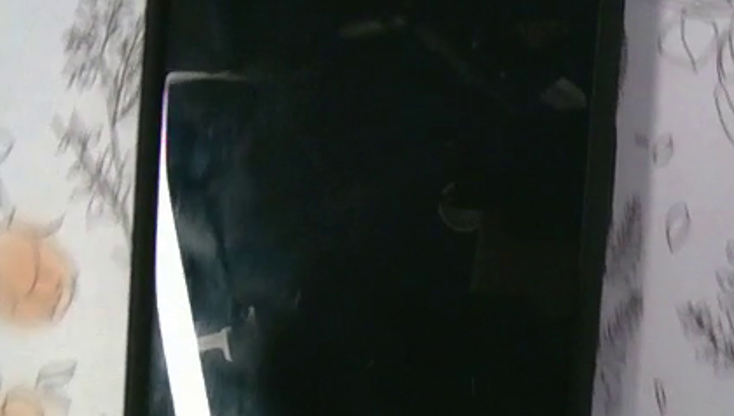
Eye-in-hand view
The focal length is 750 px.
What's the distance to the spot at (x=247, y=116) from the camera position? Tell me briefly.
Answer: Close to 13.1 centimeters.
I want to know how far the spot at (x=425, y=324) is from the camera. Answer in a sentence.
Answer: I'd estimate 12.6 centimeters.
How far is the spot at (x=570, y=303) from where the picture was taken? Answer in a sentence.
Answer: The spot at (x=570, y=303) sits about 12.1 centimeters away.
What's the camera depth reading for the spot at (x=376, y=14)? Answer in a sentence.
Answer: The spot at (x=376, y=14) sits about 12.4 centimeters away.
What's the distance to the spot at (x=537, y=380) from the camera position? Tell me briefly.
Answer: Somewhere near 12.3 centimeters.
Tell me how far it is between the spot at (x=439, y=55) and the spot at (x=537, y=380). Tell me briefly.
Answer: ~5.6 centimeters
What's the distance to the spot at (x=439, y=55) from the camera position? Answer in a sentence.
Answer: It's roughly 12.3 centimeters from the lens.
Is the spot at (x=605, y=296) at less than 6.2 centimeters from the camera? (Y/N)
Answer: N
